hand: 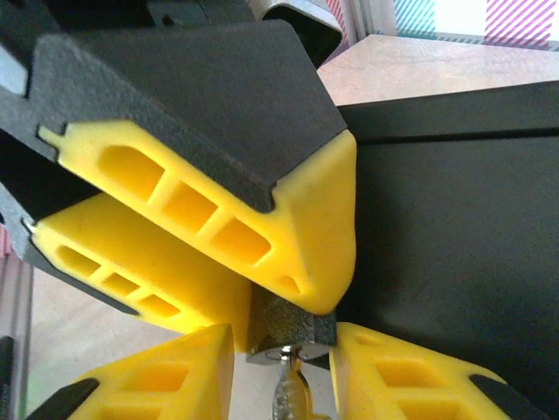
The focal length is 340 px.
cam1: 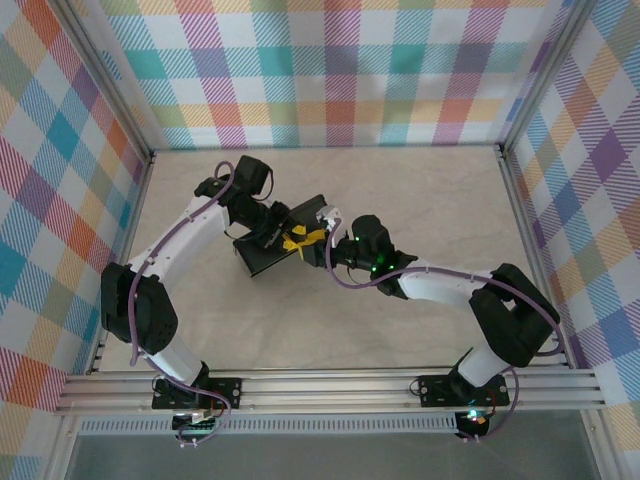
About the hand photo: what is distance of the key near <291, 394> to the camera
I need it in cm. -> 8.3
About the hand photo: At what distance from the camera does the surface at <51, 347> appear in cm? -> 37.6
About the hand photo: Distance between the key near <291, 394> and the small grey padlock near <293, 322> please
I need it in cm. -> 1.8
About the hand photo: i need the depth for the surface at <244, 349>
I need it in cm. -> 9.8
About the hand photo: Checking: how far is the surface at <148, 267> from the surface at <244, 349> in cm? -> 3.7
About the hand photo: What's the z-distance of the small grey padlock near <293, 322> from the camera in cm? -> 8.3
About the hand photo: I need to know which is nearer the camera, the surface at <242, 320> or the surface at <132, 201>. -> surface at <132, 201>
